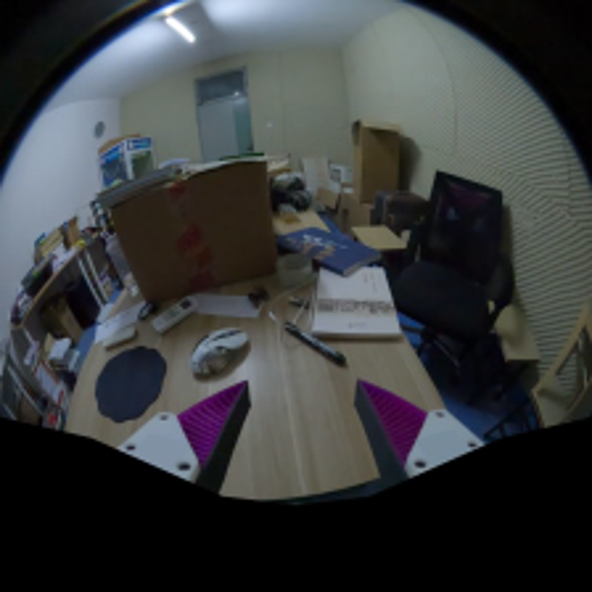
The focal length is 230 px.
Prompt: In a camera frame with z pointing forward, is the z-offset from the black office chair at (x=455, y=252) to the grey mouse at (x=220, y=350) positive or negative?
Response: negative

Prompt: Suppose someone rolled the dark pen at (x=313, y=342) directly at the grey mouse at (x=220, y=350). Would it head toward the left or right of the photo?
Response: left

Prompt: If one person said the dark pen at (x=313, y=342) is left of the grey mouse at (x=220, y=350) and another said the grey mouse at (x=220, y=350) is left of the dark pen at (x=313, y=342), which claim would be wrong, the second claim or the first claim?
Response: the first claim

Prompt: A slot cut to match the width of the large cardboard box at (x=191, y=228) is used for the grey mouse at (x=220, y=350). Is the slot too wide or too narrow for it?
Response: too wide

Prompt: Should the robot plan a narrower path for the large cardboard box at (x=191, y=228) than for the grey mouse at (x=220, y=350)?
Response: no

